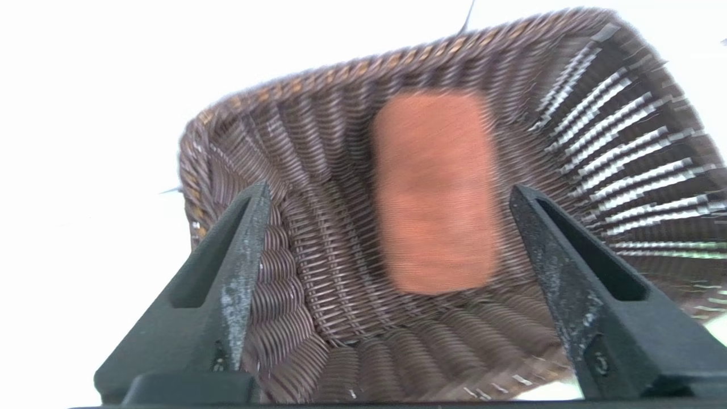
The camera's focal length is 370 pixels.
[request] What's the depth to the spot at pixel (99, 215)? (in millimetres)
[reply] 304 millimetres
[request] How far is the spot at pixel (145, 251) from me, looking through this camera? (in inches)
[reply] 12 inches
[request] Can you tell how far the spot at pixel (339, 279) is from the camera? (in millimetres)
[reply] 277 millimetres
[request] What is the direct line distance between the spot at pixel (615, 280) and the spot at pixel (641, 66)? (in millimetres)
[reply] 213 millimetres
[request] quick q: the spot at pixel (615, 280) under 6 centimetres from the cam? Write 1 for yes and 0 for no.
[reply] 0
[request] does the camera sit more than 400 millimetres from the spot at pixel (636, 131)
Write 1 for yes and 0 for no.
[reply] 0
